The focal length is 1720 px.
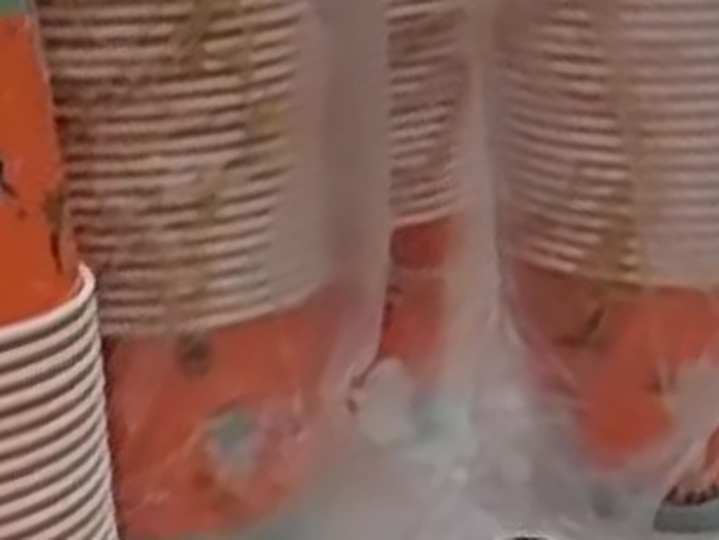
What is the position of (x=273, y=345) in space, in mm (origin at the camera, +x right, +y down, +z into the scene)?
(-36, 32, 720)

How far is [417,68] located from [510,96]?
6.2cm

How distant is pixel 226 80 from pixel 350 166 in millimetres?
76

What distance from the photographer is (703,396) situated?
0.731 m

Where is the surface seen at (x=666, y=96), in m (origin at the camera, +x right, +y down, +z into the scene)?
(0.132, -0.075, 0.740)

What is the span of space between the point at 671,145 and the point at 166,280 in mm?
226

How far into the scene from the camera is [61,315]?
1.987ft

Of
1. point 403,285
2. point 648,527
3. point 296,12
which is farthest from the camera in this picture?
point 403,285

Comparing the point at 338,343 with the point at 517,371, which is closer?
the point at 338,343

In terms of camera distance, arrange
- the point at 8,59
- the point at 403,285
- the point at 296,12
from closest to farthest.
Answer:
the point at 8,59 < the point at 296,12 < the point at 403,285

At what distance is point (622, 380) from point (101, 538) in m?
0.251

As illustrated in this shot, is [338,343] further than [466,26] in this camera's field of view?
No

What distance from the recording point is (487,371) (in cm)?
83.5

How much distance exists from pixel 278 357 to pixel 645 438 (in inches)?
6.91

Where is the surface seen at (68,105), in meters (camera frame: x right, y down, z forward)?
(-0.114, -0.064, 0.682)

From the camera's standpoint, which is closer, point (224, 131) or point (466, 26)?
point (224, 131)

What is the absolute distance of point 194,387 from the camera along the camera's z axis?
72.8 cm

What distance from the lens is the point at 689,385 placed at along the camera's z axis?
2.395 feet

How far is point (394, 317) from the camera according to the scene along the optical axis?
879 mm

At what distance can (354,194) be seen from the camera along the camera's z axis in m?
0.751

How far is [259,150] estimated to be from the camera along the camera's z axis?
0.711 m

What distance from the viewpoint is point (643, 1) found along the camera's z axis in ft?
2.399

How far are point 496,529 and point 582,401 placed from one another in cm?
7.7
